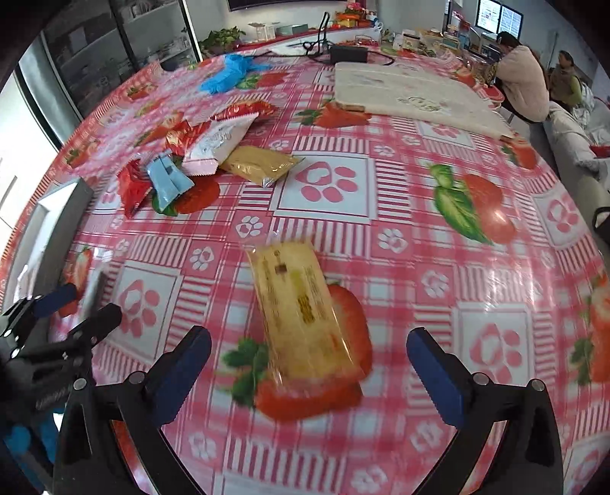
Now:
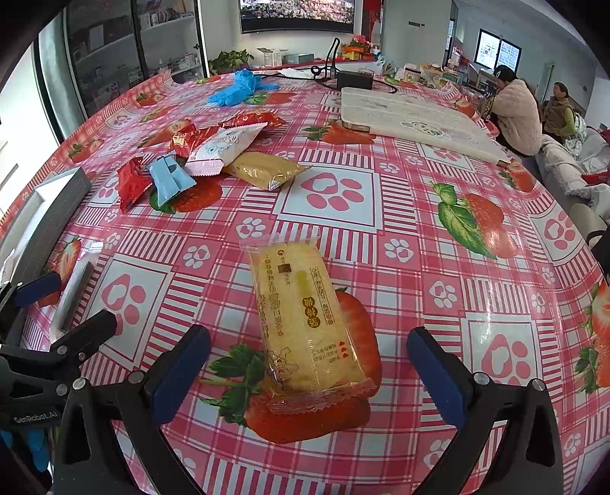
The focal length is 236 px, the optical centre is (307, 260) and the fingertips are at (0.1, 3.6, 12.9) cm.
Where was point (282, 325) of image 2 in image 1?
[280, 322]
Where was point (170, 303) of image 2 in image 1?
[182, 304]
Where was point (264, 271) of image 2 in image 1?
[262, 271]
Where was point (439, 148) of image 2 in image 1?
[437, 124]
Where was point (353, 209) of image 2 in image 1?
[347, 199]
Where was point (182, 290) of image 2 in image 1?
[191, 292]
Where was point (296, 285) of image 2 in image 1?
[292, 284]
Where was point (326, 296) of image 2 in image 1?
[320, 293]
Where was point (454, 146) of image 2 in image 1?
[454, 122]
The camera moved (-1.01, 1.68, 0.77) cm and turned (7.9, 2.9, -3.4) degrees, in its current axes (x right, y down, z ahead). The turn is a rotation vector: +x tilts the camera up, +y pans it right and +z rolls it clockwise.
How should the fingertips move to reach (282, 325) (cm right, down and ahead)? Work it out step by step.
In image 1: (280, 322)
Lens distortion: small
With the camera's turn undone = (280, 322) rotated by (-7.9, -2.9, 3.4) degrees = (261, 357)
Shift in y = 357 - 325 = 32 px
Pixels from centre = 357 - 260 = 97 px
Depth = (focal length * move down - pixels from centre * move ahead) / shift = (236 * 1.68 - 97 * 0.77) / 32 = (396.48 - 74.69) / 32 = 321.79 / 32 = 10.1 cm
Right of the camera ~ -1.1 cm
Down from the camera ~ 2.9 cm
Offset = (right, down, depth) - fingertips = (-1.1, 2.9, 10.1) - (0.1, 3.6, 12.9) = (-1.2, -0.7, -2.8) cm
If I closed now, would that point be between the fingertips? maybe
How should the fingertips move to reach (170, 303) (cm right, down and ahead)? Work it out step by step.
In image 1: (182, 304)
Lens distortion: large, but it has little effect on this depth
With the camera's turn undone = (182, 304) rotated by (-7.9, -2.9, 3.4) degrees = (158, 332)
Shift in y = 332 - 303 = 29 px
Pixels from centre = 332 - 260 = 72 px
Depth = (focal length * move down - pixels from centre * move ahead) / shift = (236 * 1.68 - 72 * 0.77) / 29 = (396.48 - 55.44) / 29 = 341.04 / 29 = 11.8 cm
Right of the camera ~ -7.9 cm
Down from the camera ~ 2.5 cm
Offset = (right, down, depth) - fingertips = (-7.9, 2.5, 11.8) - (0.1, 3.6, 12.9) = (-8.0, -1.1, -1.1) cm
If I closed now, would that point be between the fingertips? no
